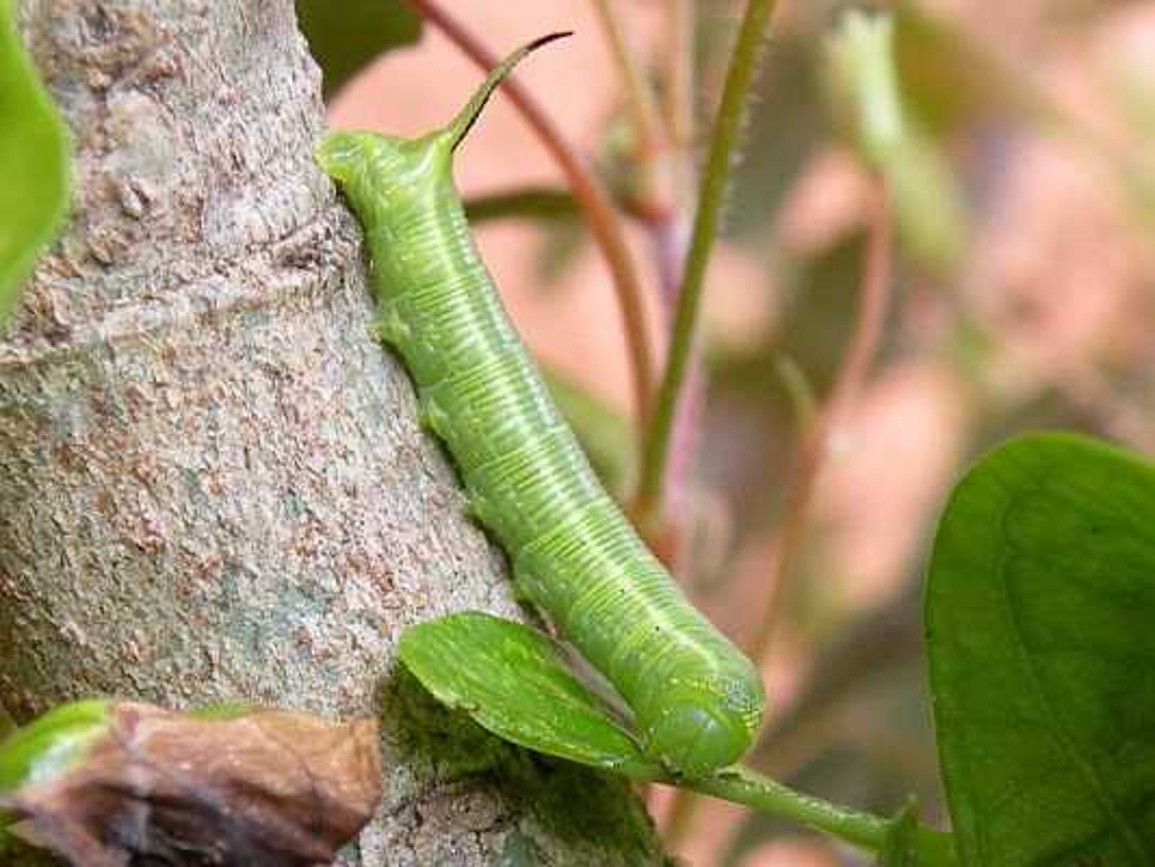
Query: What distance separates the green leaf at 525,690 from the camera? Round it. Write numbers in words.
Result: Seven inches.
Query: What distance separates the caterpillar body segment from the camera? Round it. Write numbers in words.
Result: Seven inches.
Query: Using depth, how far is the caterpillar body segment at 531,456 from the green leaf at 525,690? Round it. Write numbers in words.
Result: One inch.
